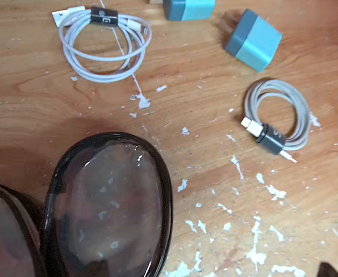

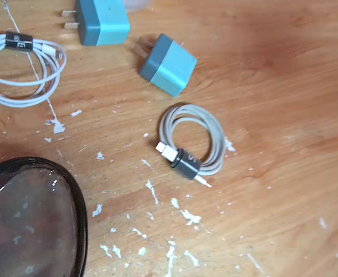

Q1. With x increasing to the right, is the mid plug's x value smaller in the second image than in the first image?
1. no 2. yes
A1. 2. yes

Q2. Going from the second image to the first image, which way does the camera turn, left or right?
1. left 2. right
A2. 1. left

